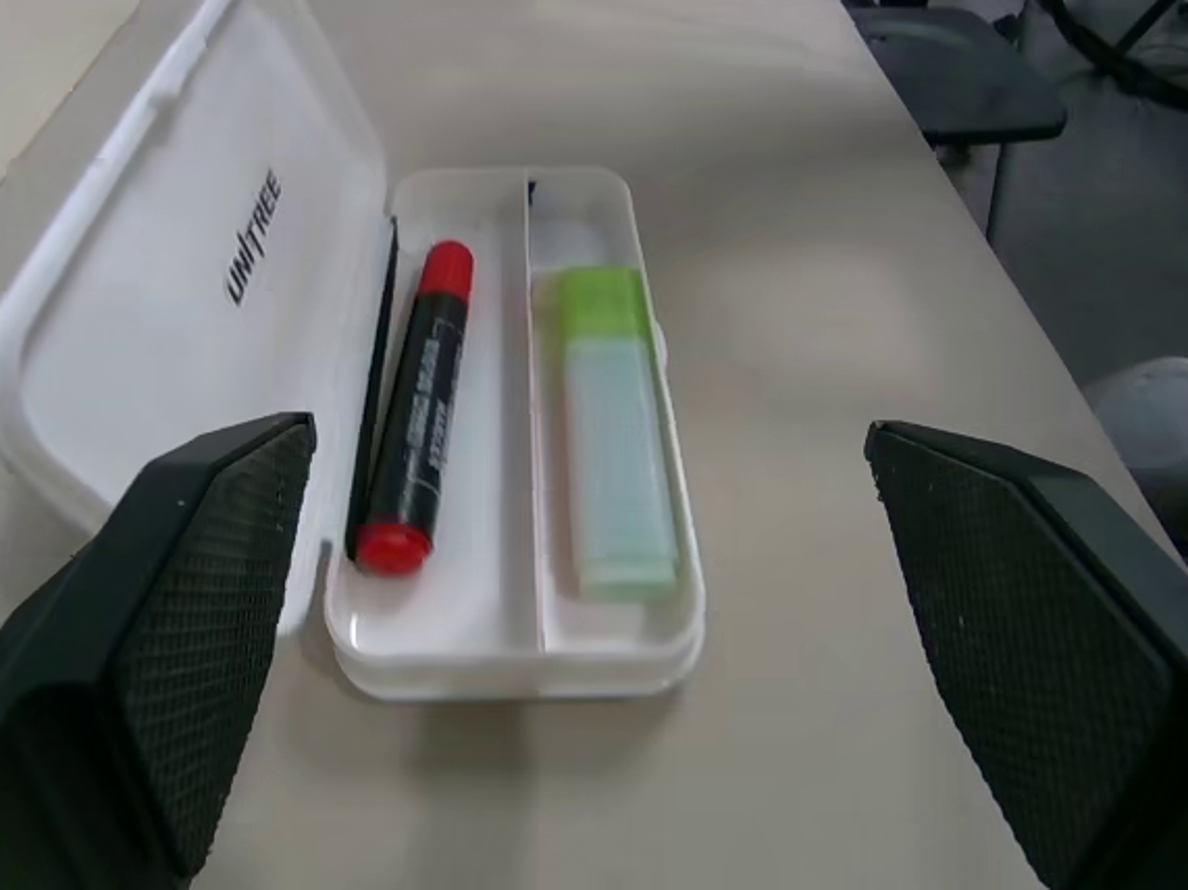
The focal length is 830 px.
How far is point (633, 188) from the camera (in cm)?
32.4
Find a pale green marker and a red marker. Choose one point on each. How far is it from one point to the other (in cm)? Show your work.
Pale green marker: at (625, 537), depth ~ 20.1 cm
Red marker: at (398, 525), depth ~ 19.2 cm
Gap across the image ~ 5.4 cm
Depth gap = 20.1 - 19.2 = 0.9 cm
Distance = sqrt(gap across the image**2 + depth gap**2) = sqrt(5.4**2 + 0.9**2) = 5.5 cm
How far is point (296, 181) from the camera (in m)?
0.238
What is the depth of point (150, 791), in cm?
6.2
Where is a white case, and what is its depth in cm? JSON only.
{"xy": [119, 350], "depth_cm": 15.0}
